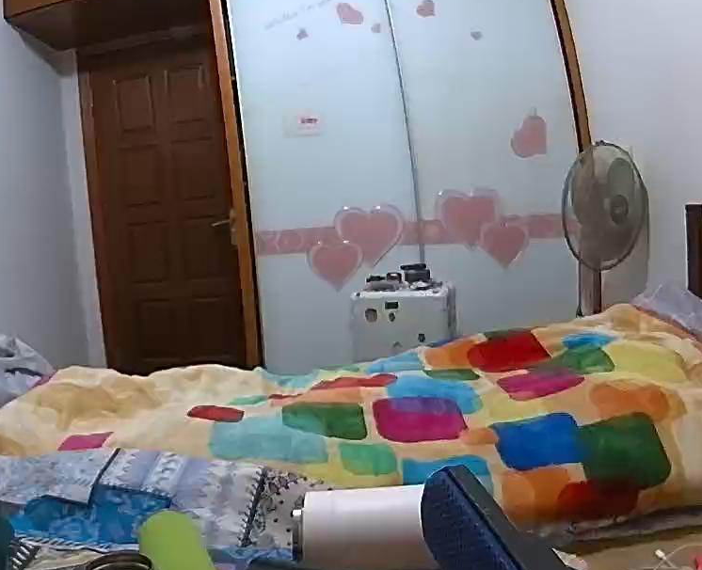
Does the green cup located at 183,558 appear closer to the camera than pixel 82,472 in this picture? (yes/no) yes
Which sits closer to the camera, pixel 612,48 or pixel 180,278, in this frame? I'd say pixel 612,48.
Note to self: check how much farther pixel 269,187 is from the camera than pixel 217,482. Around 162 centimeters deeper.
